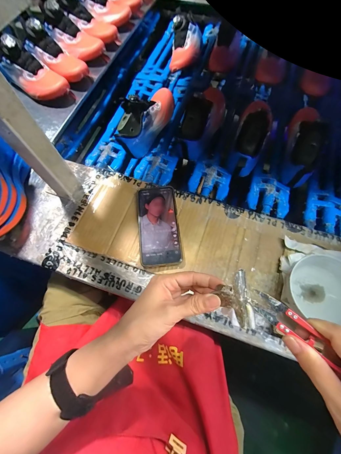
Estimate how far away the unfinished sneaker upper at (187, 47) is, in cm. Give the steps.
Opposite edges: (179, 14), (174, 72)
True size across the line of sight: about 18.4 cm
Size in pixels = sqrt((179 - 174)^2 + (72 - 14)^2) = 58 px
Focal length: about 210 px
Depth = focal length * true size / size in pixels = 210 * 18.4 / 58 = 66.6 cm
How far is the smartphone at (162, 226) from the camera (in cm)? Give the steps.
Opposite edges: (154, 187), (162, 266)
True size across the line of sight: about 15.8 cm
Size in pixels = sqrt((162 - 154)^2 + (266 - 187)^2) = 79 px
Depth = focal length * true size / size in pixels = 210 * 15.8 / 79 = 42.0 cm
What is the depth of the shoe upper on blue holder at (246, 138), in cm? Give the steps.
Opposite edges: (264, 101), (234, 173)
True size across the line of sight: about 17.4 cm
Size in pixels = sqrt((264 - 234)^2 + (173 - 101)^2) = 78 px
Depth = focal length * true size / size in pixels = 210 * 17.4 / 78 = 46.8 cm
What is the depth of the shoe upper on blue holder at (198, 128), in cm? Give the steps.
Opposite edges: (213, 87), (187, 159)
True size across the line of sight: about 19.3 cm
Size in pixels = sqrt((213 - 187)^2 + (159 - 87)^2) = 77 px
Depth = focal length * true size / size in pixels = 210 * 19.3 / 77 = 52.6 cm
